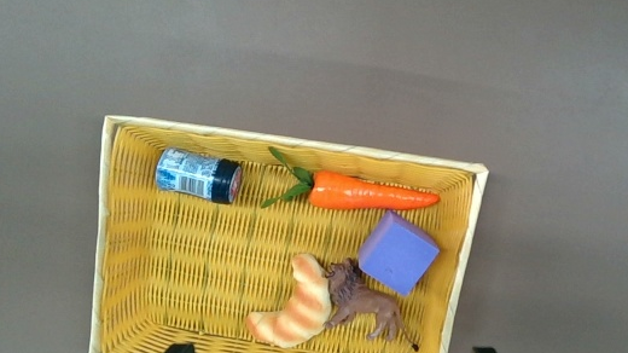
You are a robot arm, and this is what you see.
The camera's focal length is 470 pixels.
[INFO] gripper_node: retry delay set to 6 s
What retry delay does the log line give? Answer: 6 s
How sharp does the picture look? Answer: slightly soft and grainy
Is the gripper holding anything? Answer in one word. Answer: nothing
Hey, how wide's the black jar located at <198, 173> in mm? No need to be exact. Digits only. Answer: 42
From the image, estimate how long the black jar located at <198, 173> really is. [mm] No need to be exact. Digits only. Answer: 86
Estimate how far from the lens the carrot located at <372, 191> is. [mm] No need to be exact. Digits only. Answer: 508
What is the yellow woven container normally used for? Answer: holding or carrying things
